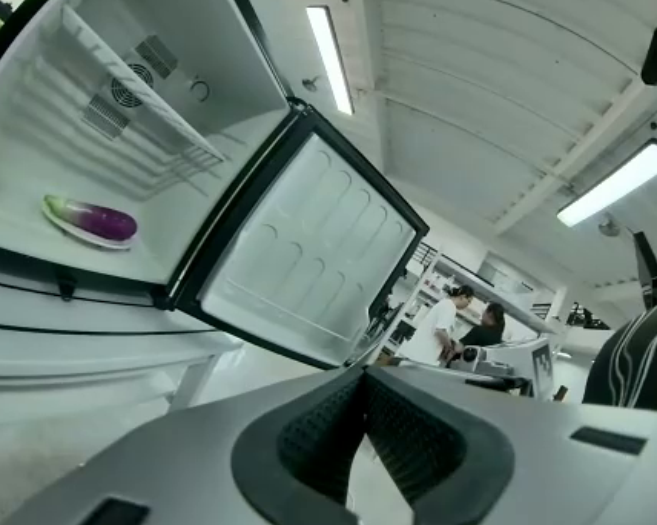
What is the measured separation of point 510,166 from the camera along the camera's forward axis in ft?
6.138

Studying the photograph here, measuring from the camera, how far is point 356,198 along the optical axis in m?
0.486

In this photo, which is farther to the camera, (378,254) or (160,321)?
(378,254)

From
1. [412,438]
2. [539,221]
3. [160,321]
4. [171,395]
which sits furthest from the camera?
[539,221]

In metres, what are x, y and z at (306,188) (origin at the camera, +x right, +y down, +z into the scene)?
(-0.045, -0.145, 0.441)

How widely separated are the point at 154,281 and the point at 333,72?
236.6 centimetres

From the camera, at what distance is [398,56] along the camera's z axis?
1.606 m

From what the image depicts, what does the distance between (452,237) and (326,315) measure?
10.624 ft

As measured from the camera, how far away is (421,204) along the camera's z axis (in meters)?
3.362

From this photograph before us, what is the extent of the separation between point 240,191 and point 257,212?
0.163 ft

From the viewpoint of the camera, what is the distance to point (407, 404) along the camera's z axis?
0.070 metres

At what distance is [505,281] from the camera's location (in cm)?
272.0

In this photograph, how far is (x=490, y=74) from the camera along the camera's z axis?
1215 millimetres

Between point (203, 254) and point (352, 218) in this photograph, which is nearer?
point (203, 254)

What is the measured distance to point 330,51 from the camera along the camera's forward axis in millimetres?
1585

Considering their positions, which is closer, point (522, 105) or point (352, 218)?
point (352, 218)

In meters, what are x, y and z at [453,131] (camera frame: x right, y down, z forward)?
(1.302, -1.408, 2.026)

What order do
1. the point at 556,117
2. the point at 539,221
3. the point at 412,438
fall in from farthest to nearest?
the point at 539,221 > the point at 556,117 > the point at 412,438

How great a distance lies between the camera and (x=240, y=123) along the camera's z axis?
42.6 centimetres

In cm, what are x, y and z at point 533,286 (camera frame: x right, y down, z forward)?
(286.8, 37.1, 252.5)

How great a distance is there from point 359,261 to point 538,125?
6.998 ft

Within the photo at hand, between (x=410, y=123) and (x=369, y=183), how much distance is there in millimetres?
2522

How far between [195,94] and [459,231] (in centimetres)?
353.4
